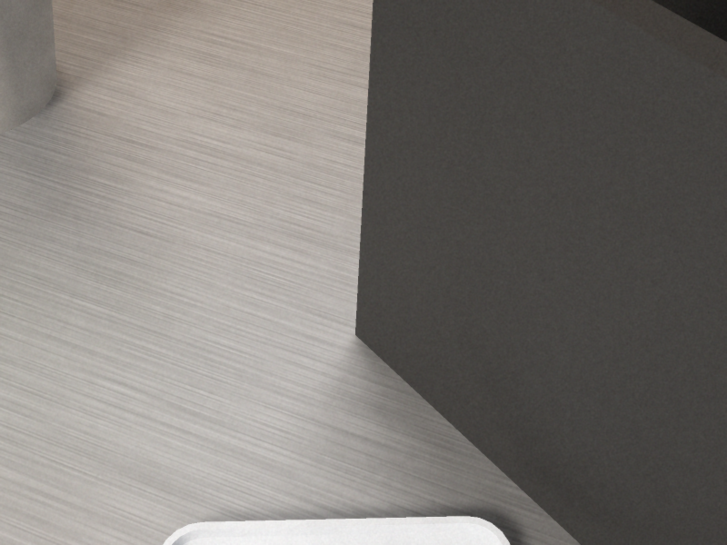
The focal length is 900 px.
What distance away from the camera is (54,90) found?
0.525 metres

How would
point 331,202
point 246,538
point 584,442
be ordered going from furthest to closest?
point 331,202
point 246,538
point 584,442

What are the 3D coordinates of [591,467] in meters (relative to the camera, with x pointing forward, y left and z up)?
(0.326, -0.082, -0.070)

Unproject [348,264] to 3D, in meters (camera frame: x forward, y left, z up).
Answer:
(0.450, 0.007, 0.004)

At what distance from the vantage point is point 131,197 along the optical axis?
473mm

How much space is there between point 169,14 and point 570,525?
0.398 m

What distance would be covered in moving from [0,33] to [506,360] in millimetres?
301

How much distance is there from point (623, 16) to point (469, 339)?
0.158 metres

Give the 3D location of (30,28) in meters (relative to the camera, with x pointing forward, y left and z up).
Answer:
(0.467, 0.172, 0.126)

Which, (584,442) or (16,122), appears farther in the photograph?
(16,122)

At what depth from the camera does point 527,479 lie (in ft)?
1.205

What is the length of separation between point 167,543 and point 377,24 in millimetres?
207

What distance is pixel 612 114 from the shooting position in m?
0.232

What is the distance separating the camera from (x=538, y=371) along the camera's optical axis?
1.052 ft

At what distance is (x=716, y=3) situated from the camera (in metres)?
0.451

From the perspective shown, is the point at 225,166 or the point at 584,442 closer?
the point at 584,442

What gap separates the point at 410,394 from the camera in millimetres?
403

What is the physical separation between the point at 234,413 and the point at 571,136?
0.209m

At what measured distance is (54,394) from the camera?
396mm

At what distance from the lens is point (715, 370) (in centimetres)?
25.2

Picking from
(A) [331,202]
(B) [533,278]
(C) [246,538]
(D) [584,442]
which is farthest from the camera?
(A) [331,202]

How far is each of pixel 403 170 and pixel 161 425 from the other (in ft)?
0.522

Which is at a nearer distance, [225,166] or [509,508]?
[509,508]
